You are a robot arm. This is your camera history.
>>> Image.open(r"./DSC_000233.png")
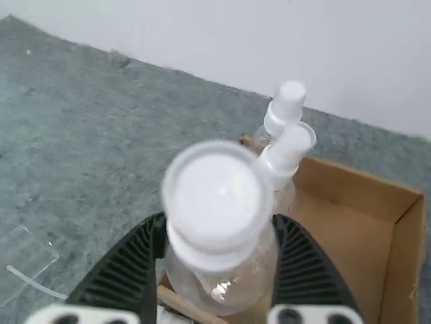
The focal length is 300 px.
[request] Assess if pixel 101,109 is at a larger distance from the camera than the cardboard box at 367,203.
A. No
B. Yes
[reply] B
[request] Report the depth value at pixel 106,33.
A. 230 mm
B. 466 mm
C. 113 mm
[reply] B
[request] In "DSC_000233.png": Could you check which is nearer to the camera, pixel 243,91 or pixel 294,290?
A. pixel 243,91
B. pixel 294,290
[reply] B
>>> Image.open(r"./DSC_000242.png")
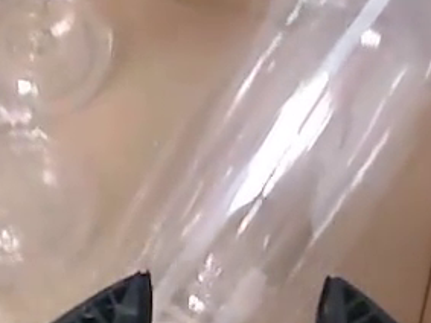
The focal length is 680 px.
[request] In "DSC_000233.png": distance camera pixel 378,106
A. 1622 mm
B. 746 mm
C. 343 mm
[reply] C
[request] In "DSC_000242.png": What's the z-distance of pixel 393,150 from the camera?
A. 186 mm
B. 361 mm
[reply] A
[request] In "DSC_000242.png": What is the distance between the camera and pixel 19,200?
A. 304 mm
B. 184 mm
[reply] B
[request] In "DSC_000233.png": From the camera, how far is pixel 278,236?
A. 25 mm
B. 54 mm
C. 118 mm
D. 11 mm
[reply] C
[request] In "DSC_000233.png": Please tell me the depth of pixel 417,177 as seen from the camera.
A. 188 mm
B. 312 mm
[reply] B
